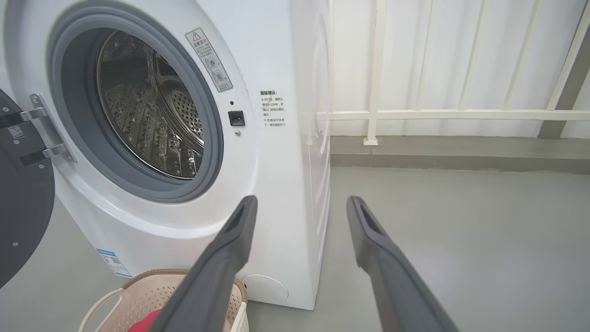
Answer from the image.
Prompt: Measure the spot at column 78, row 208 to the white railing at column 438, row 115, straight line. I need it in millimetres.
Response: That's roughly 1433 millimeters.

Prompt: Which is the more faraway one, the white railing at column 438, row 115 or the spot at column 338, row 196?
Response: The white railing at column 438, row 115 is further away.

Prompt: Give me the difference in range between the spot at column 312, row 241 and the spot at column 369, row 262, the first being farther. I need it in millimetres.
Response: 378 millimeters farther.

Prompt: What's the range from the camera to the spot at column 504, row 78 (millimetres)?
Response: Somewhere near 1017 millimeters.

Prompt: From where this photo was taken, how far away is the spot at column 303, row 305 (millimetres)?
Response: It's 528 millimeters away.

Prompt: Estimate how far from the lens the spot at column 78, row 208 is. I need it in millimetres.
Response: It's about 530 millimeters away.

